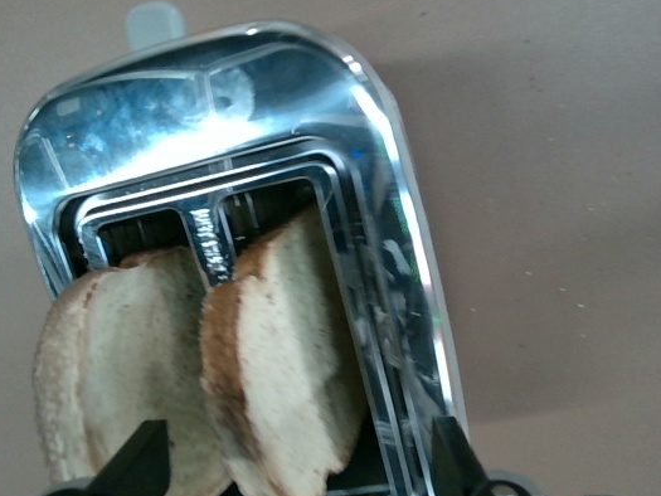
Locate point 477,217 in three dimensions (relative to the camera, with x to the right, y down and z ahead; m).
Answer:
(0.104, -0.022, 0.345)

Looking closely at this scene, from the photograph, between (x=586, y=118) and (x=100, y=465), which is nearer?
(x=100, y=465)

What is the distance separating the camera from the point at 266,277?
170mm

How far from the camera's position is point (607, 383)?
14.38 inches

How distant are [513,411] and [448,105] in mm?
240

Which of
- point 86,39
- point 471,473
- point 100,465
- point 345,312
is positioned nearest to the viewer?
point 471,473

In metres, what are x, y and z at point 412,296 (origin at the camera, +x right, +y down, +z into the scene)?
(0.030, 0.018, 0.177)

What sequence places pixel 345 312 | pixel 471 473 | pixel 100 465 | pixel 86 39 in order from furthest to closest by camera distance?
pixel 86 39 → pixel 345 312 → pixel 100 465 → pixel 471 473

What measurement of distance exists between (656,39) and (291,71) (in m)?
0.269

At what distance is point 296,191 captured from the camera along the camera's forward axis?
0.594 ft

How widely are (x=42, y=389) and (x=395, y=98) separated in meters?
0.265

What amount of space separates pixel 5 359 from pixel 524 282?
0.446 m

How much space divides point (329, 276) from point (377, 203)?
0.130 feet

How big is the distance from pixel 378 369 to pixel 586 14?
266 millimetres

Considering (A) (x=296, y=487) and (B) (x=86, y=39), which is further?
(B) (x=86, y=39)

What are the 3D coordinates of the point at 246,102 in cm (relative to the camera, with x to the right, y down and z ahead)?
(-2.8, -4.8, 16.2)

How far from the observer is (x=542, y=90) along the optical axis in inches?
12.50

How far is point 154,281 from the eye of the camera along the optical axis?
0.602 ft

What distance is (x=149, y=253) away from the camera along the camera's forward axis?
0.624ft

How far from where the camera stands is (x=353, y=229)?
0.172 metres

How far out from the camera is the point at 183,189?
0.173 m

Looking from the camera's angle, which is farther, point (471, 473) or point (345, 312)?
point (345, 312)

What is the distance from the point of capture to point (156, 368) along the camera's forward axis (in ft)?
0.597
